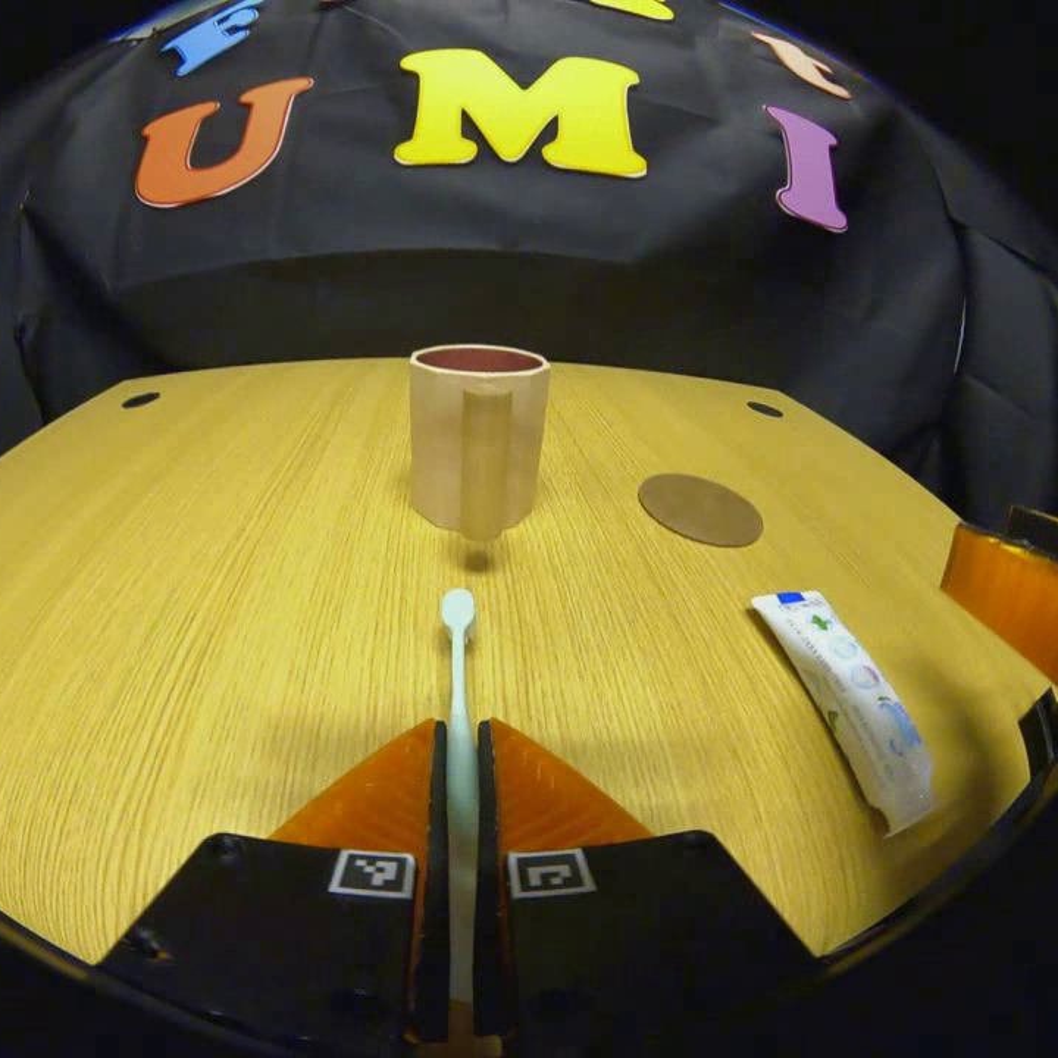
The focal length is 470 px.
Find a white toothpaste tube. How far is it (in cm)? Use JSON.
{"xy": [847, 685], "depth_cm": 14.5}
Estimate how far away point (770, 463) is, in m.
0.368
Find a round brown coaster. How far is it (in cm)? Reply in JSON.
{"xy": [689, 504], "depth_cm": 29.7}
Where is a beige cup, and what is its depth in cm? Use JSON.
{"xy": [481, 384], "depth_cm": 20.1}
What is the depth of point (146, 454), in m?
0.340
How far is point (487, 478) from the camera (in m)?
0.206
